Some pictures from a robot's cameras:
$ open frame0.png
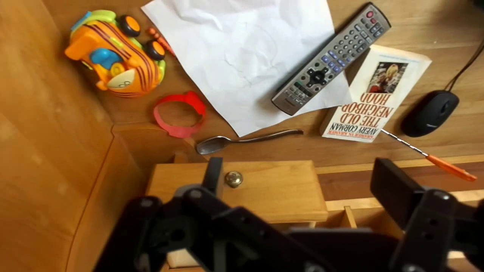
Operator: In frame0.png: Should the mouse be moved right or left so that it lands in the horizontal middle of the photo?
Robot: left
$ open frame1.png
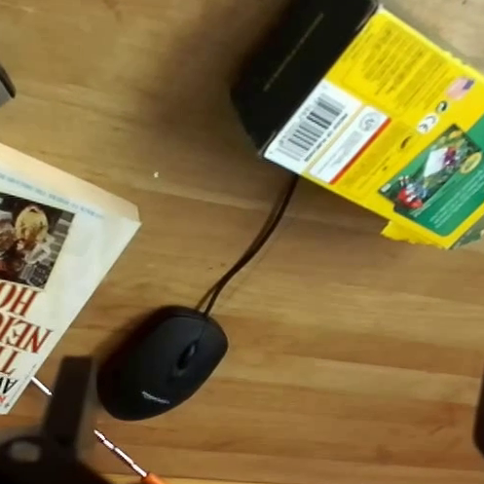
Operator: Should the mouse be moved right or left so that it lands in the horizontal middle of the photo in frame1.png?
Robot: right
